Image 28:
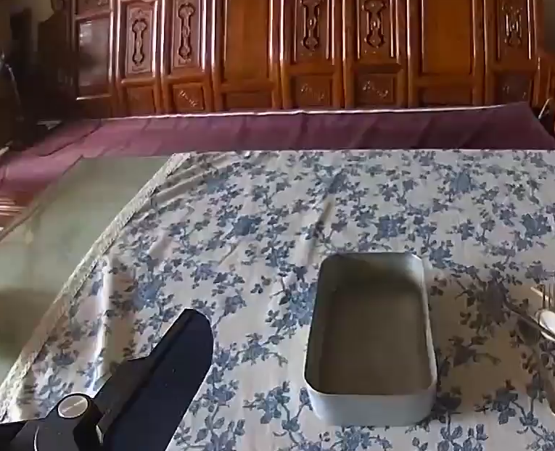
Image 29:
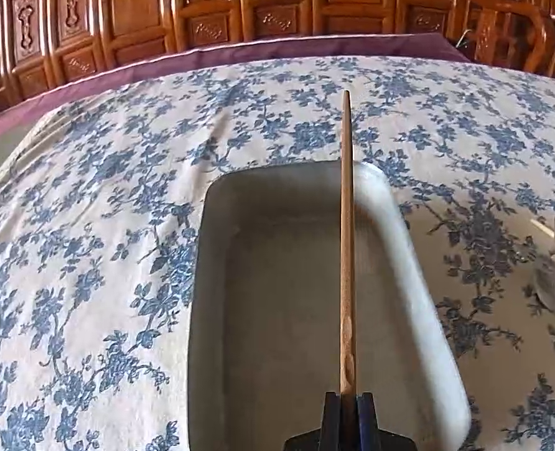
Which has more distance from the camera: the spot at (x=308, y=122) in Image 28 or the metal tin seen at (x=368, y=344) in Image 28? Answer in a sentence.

Ranking the metal tin seen at (x=368, y=344) in Image 28 and the spot at (x=308, y=122) in Image 28 by depth, the farther comes out as the spot at (x=308, y=122) in Image 28.

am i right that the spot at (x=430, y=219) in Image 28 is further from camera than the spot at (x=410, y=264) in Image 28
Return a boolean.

true

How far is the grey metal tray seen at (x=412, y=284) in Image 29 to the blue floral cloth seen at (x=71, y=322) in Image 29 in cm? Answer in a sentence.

The 3D distance between the grey metal tray seen at (x=412, y=284) in Image 29 and the blue floral cloth seen at (x=71, y=322) in Image 29 comes to 24.7 cm.

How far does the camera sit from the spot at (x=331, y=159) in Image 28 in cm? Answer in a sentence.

Measured from the camera, the spot at (x=331, y=159) in Image 28 is 88.4 cm away.

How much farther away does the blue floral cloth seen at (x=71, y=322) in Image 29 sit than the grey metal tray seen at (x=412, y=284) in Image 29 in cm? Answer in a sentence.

Along the optical axis, the blue floral cloth seen at (x=71, y=322) in Image 29 lies beyond the grey metal tray seen at (x=412, y=284) in Image 29 by 5.8 cm.

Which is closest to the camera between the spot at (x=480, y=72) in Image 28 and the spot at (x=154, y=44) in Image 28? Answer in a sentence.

Out of the spot at (x=480, y=72) in Image 28 and the spot at (x=154, y=44) in Image 28, closest to the camera is the spot at (x=480, y=72) in Image 28.

